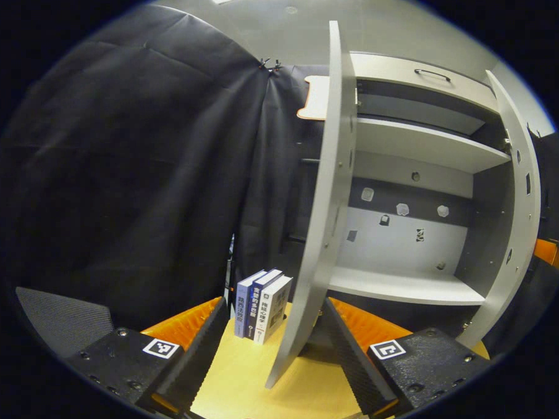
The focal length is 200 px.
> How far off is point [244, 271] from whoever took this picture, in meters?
0.825 meters
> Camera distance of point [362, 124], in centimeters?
41.3 centimeters
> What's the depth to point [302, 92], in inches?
31.0 inches
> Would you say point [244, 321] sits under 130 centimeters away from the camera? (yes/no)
yes
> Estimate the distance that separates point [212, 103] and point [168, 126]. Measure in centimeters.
21.4 centimeters
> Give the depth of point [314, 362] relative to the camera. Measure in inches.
15.8 inches
